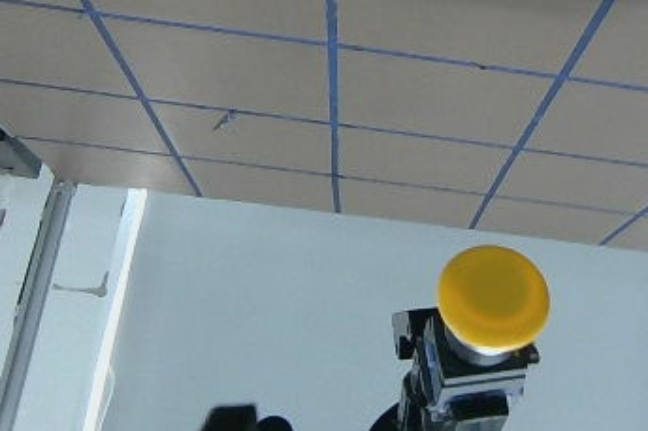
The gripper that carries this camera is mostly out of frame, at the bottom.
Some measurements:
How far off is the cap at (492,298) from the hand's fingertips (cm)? 20.6
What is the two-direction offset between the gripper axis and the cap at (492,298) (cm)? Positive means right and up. (0.3, -4.5)
